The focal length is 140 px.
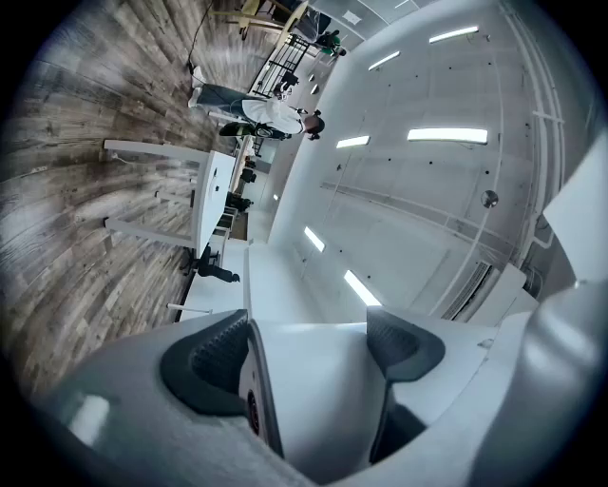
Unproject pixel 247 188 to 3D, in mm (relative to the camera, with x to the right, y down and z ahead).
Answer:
(-2547, -2313, 5875)

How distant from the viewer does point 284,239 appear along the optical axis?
5369 mm

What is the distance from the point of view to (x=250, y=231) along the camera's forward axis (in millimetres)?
5700

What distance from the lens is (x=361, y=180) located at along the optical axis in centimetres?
343.6

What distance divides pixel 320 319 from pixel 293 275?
5.212 ft

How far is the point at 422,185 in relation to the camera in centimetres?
204.9

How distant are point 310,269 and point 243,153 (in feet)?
11.651

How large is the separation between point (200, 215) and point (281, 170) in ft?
19.286

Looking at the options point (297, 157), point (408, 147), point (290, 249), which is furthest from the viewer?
point (290, 249)

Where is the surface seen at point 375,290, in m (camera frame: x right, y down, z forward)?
(1.318, 0.926, 2.448)

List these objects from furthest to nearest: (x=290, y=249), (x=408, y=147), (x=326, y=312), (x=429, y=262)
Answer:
(x=290, y=249)
(x=326, y=312)
(x=408, y=147)
(x=429, y=262)

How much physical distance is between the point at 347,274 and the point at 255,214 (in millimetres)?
5278

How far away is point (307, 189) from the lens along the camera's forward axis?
15.780 feet

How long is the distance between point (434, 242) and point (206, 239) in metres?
2.722

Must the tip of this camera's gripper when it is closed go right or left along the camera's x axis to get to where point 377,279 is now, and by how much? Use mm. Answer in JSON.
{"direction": "right", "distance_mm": 1351}

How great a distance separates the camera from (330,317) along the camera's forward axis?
3.201m

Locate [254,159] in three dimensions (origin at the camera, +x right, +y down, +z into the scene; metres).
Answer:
(-2.207, -3.541, 5.522)

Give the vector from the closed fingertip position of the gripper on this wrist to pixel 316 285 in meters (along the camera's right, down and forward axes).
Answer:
(0.317, 1.198, 3.787)

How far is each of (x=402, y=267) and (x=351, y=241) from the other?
135.7cm

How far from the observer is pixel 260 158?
5555 mm

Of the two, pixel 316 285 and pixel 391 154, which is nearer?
pixel 391 154

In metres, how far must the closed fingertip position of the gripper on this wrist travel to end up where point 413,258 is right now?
2.548

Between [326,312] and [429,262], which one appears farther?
[326,312]

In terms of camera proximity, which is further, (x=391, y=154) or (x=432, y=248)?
(x=391, y=154)

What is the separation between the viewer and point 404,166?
94.39 inches

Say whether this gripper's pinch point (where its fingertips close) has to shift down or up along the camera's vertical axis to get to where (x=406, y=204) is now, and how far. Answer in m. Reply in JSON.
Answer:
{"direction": "up", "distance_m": 0.691}

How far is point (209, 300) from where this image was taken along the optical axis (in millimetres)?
2633
